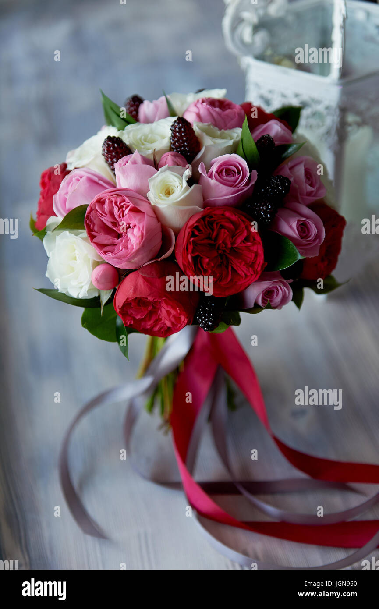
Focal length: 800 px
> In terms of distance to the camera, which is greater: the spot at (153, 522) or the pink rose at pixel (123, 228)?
the spot at (153, 522)
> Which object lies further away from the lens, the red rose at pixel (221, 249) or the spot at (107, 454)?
the spot at (107, 454)
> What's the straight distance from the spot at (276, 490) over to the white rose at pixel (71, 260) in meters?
approx. 0.318 m
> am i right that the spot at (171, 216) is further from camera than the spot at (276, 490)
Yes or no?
no
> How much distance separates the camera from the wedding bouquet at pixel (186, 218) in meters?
approx. 0.637 m
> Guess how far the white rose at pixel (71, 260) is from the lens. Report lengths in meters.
approx. 0.659 m
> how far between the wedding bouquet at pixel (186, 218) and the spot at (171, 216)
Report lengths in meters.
approx. 0.013 m
